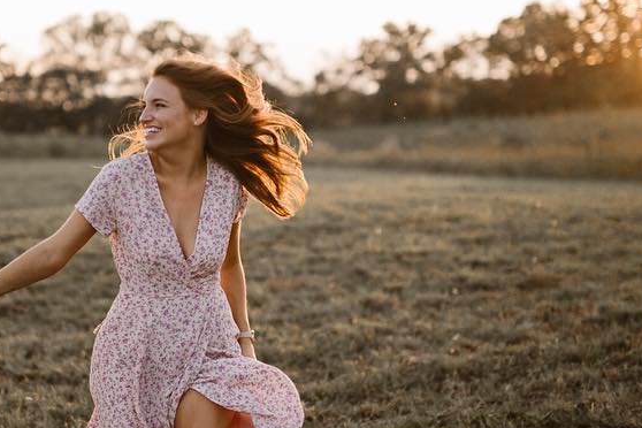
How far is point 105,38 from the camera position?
61.1 metres

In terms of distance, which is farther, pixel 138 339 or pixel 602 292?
pixel 602 292

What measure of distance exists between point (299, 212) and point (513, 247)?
14.0ft

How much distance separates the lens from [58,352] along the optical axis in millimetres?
7167

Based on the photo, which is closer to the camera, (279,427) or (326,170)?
(279,427)

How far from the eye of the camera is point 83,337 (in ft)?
24.7

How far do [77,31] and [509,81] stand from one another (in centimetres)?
3171

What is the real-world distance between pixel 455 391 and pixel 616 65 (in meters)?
40.9

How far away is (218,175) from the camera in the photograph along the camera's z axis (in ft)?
12.6

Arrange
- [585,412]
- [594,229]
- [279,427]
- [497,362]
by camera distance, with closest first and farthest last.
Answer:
[279,427] → [585,412] → [497,362] → [594,229]

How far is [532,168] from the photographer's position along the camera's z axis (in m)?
25.3

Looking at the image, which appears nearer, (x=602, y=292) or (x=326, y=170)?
(x=602, y=292)

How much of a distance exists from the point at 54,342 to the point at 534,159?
20.8m

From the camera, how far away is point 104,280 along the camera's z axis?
973 centimetres

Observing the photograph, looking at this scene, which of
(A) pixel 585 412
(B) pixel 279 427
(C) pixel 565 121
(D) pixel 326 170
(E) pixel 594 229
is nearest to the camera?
(B) pixel 279 427

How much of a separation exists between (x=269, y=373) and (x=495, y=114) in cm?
4464

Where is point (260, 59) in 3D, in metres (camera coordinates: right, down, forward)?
(-4.80, -12.22, 65.29)

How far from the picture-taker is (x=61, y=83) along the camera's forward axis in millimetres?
56251

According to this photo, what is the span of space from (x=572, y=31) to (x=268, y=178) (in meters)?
49.4

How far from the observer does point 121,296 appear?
3644mm

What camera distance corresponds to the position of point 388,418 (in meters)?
5.85

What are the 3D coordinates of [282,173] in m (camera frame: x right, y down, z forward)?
(-0.19, -0.20, 4.13)

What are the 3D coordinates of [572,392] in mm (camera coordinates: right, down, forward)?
(1800, 1291, 6322)
